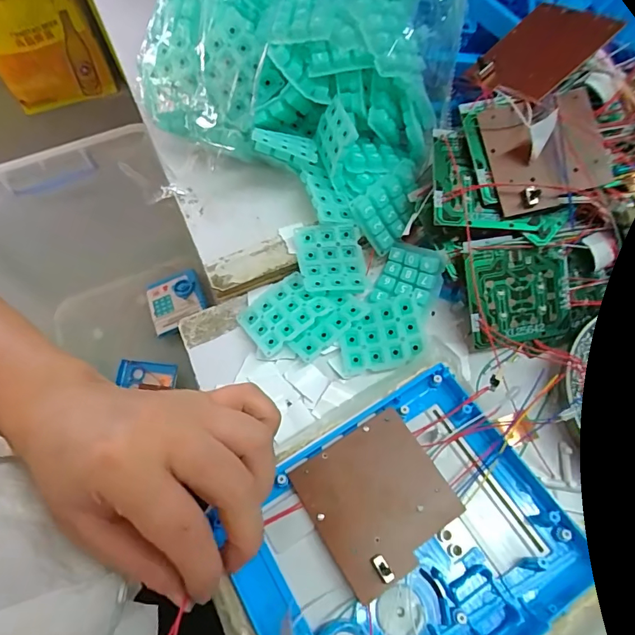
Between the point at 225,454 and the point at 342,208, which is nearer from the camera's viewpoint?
the point at 225,454

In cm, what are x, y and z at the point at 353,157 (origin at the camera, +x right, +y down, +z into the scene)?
(2.8, -12.4, 34.3)

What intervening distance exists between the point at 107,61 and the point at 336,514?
1537mm

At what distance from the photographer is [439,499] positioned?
0.793ft

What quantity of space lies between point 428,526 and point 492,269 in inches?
6.68

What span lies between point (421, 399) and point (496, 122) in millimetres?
192

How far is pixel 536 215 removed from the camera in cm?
29.5

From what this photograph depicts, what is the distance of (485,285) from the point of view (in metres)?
0.30

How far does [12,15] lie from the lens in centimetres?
116.0

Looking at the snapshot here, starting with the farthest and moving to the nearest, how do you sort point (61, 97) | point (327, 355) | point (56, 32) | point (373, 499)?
point (61, 97)
point (56, 32)
point (327, 355)
point (373, 499)

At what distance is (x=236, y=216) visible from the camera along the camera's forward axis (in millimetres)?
364

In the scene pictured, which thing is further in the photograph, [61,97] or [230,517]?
[61,97]

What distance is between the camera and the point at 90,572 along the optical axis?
0.692ft

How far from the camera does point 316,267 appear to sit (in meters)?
0.33

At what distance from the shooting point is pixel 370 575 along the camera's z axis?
22.5 cm

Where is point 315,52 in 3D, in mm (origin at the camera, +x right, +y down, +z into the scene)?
(-1, -191, 319)

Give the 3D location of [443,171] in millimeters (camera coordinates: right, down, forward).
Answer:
(86, -100, 303)

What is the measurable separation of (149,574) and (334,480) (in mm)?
100

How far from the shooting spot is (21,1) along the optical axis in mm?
1133

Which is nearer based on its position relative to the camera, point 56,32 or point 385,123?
point 385,123

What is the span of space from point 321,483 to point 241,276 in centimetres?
16.5

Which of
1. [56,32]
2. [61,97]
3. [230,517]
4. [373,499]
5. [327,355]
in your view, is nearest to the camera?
[230,517]

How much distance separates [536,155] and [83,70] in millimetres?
1483
